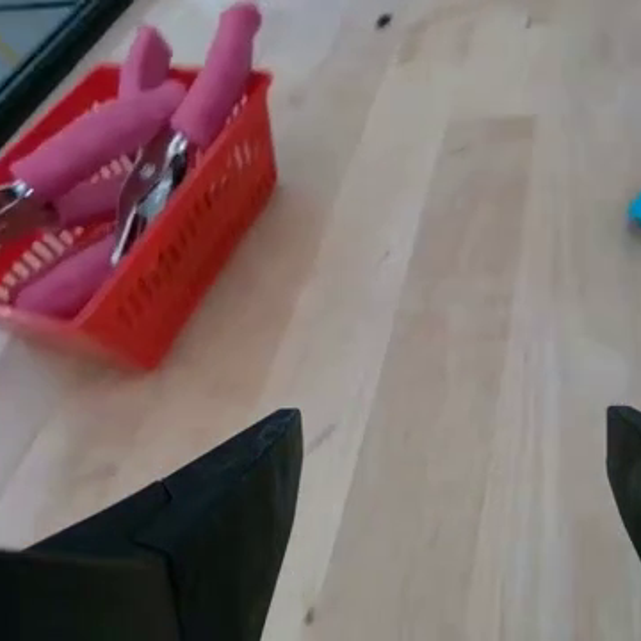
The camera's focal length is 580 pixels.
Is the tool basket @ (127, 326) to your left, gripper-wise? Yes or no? yes
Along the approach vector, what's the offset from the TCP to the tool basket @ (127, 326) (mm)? Still 113 millimeters.
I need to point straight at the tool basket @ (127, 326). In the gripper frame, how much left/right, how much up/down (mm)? Go 115 millimeters left and 21 millimeters down.
